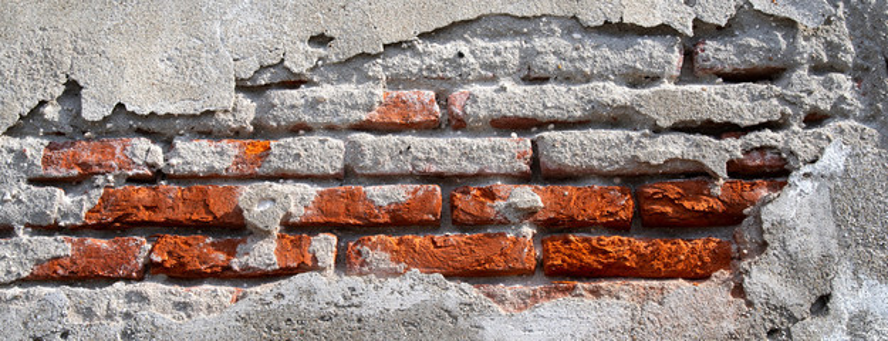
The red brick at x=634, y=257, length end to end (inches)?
approximately 9.4 in
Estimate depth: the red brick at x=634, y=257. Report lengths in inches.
approximately 43.9 in
